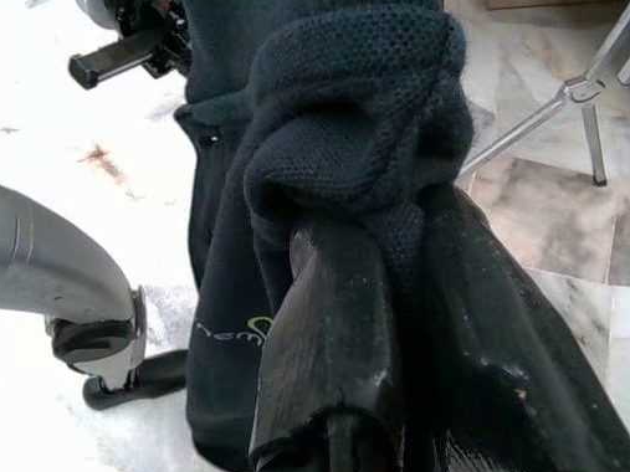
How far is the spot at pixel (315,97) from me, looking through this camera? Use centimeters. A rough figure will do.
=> 8 cm
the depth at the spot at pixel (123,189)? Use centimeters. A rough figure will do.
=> 105 cm
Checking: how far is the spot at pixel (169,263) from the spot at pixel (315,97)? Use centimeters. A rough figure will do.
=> 94 cm
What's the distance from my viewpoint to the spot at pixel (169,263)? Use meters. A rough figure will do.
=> 0.97 m
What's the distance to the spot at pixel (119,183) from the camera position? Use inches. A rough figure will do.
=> 41 in
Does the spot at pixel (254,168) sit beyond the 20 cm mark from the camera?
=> No
